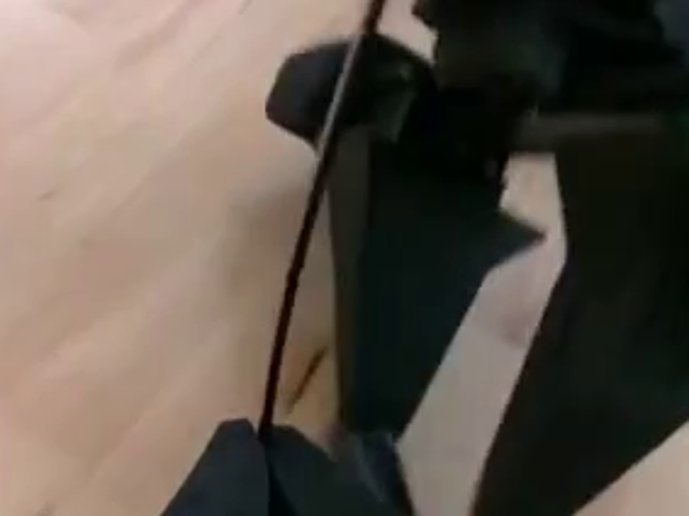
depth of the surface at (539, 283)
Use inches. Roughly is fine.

approx. 11 inches

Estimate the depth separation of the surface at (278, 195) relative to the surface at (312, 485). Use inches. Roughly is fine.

approx. 7 inches

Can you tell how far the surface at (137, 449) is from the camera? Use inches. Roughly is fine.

approx. 7 inches

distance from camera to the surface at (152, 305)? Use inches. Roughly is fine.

approx. 8 inches

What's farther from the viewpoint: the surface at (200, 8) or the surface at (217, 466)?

the surface at (200, 8)

